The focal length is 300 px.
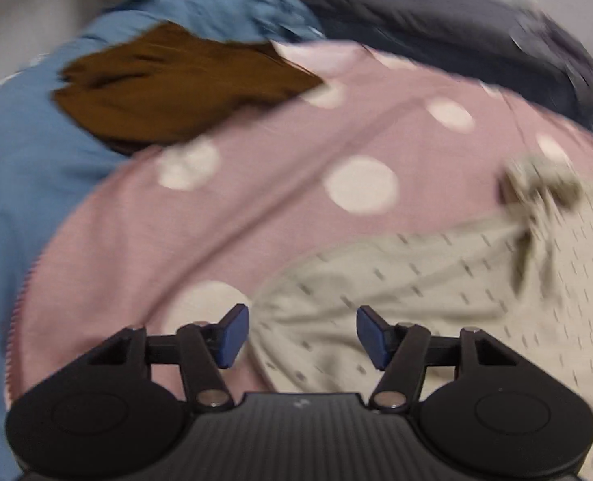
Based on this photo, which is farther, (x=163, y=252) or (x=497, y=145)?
(x=497, y=145)

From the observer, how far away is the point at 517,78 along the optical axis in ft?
2.047

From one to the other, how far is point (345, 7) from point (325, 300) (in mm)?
1033

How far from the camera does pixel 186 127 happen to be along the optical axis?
0.289 meters

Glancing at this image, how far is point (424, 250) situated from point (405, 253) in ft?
0.064

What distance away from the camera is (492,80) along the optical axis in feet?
2.273

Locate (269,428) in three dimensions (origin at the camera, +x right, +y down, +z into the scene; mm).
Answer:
(-5, 38, 52)

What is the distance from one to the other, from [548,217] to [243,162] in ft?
1.251

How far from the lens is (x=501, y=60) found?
615mm

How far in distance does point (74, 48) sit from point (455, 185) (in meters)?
0.610

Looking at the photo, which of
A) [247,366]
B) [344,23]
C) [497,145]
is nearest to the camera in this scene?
[247,366]

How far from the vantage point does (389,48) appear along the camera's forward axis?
2.763 feet

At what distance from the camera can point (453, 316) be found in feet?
0.745

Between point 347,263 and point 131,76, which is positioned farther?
point 131,76

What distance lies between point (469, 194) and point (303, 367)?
0.832ft

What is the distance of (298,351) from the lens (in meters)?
0.217

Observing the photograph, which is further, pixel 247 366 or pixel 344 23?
pixel 344 23

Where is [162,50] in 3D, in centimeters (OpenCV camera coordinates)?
(-18.8, -26.4, 32.7)

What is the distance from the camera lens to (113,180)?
0.235 metres

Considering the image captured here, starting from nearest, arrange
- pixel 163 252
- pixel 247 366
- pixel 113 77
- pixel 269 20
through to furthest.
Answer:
pixel 247 366
pixel 163 252
pixel 113 77
pixel 269 20

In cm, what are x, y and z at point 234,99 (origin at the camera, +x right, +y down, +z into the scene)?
(-7.0, -15.7, 30.4)

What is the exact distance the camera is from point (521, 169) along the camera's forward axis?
0.974 feet

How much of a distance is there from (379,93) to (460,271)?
271 mm
